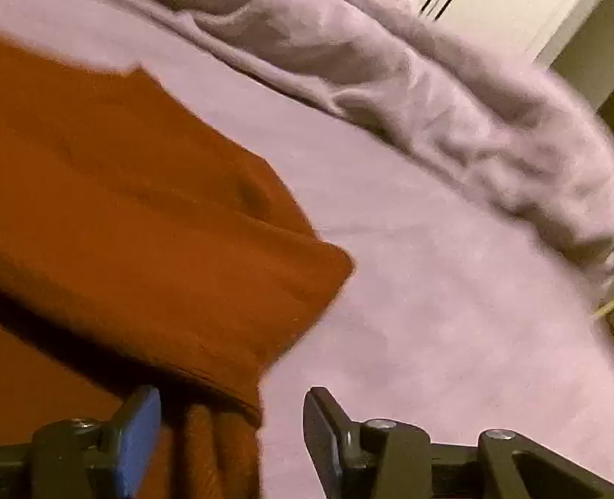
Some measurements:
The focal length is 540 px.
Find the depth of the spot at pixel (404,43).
~60.0 cm
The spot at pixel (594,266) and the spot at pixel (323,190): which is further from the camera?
The spot at pixel (594,266)
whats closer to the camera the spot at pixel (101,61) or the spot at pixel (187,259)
The spot at pixel (187,259)
